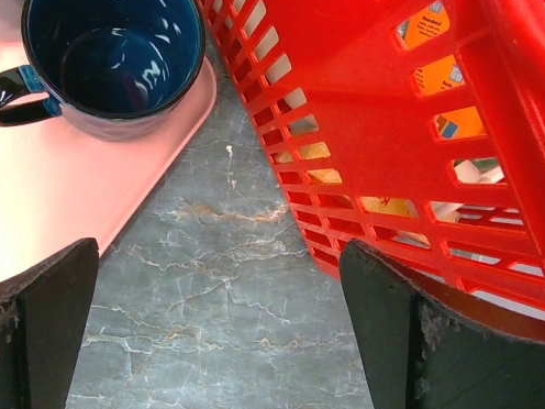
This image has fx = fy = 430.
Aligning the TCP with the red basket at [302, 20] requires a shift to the right.
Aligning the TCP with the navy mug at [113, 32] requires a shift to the left.
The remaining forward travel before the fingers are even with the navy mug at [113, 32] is 18.4 cm.
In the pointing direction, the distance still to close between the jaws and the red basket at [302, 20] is 9.2 cm.
